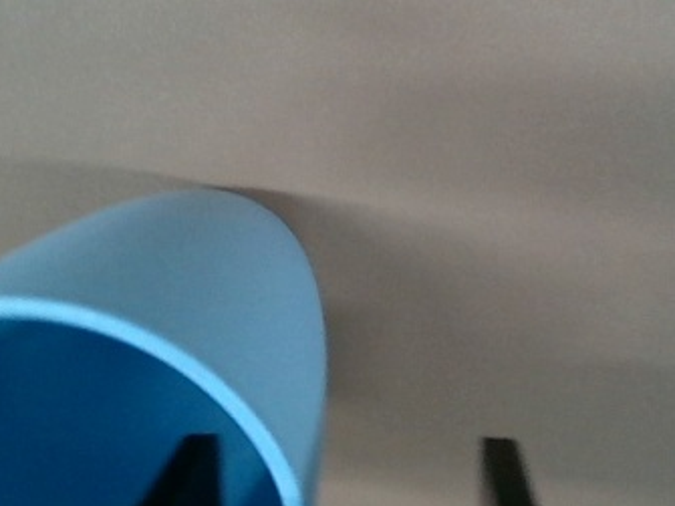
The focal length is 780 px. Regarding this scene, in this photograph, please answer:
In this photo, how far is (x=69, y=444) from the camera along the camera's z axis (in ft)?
0.591

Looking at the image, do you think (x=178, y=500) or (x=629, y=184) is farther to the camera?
(x=629, y=184)

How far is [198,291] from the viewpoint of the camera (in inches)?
4.88

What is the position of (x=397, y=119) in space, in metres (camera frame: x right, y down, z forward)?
(0.015, -0.034, 0.195)

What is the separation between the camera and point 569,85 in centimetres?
18.8

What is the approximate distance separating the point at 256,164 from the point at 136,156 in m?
0.031

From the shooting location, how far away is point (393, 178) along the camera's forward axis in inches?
7.89

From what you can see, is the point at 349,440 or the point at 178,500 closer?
the point at 178,500

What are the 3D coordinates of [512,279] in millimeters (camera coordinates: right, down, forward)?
(47, 7, 206)

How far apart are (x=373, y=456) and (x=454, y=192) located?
0.081 metres

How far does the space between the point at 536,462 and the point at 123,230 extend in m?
0.139

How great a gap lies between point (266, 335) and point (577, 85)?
0.354 ft

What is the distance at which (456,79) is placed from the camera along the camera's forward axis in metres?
0.191

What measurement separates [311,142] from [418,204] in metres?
0.032

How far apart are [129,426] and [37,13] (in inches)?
4.08

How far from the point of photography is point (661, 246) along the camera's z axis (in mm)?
200

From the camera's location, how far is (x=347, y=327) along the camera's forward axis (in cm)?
21.5

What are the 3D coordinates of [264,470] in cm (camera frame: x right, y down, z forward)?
(-1.6, 4.8, 17.9)

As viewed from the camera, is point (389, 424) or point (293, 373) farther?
point (389, 424)

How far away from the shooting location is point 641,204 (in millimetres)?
197

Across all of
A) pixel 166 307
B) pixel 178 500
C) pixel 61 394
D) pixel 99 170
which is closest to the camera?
pixel 166 307

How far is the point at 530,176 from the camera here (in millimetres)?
197

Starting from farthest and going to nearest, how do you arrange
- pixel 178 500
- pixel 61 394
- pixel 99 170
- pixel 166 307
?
pixel 99 170
pixel 61 394
pixel 178 500
pixel 166 307
